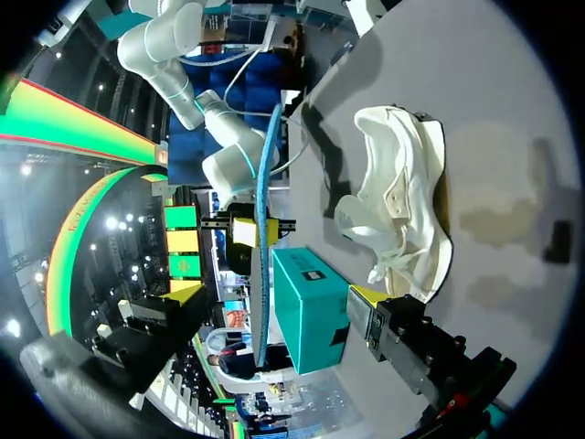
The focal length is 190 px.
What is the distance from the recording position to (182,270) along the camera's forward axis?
21.464 feet

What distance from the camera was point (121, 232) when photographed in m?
4.277

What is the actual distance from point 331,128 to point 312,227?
1.181ft

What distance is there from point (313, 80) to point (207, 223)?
2778 mm

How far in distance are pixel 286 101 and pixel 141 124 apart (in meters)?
5.330

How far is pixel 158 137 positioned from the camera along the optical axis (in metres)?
5.643

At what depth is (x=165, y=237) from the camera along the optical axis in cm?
632.0

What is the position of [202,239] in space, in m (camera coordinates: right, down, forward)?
(-3.046, 0.790, 6.735)

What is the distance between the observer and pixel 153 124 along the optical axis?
17.281 ft

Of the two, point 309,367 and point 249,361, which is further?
point 249,361

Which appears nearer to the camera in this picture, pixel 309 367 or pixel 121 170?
pixel 309 367

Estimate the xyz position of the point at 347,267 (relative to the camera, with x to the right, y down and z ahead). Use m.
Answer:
(0.163, 0.128, 0.471)

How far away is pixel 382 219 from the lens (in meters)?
0.201

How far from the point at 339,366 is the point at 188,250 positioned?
23.733 feet

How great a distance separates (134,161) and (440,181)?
258.01 inches

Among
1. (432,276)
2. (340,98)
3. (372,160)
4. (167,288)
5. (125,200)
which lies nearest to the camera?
(432,276)

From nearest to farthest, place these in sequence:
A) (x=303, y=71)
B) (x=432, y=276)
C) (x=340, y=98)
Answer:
(x=432, y=276) < (x=340, y=98) < (x=303, y=71)

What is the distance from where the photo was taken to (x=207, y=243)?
6.778m

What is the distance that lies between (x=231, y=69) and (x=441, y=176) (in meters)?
2.596

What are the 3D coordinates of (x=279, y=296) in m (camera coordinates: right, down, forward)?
(-0.022, 0.336, 0.779)

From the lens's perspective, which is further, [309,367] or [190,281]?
[190,281]

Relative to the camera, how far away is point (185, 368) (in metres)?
5.310

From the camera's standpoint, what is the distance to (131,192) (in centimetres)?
470.3
